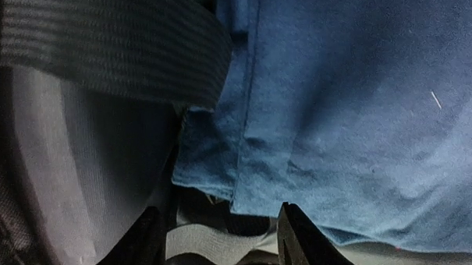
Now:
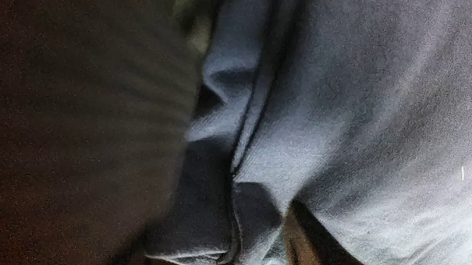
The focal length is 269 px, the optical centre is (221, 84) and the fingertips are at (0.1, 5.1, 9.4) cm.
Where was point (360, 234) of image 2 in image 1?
[365, 173]
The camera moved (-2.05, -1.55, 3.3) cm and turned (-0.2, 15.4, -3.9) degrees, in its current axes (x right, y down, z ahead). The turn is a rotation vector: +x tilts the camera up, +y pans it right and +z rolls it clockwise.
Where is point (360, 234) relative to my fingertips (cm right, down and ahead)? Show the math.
In image 1: (365, 173)
Lens distortion: too large to triangulate
Estimated depth ~ 7.8 cm
Right of the camera ~ 5.0 cm
Down from the camera ~ 5.4 cm
From the fingertips = (right, down, depth) - fingertips = (5.0, 5.4, 7.8) - (0.1, 5.1, 9.4) = (4.9, 0.3, -1.6) cm
Between the fingers? maybe
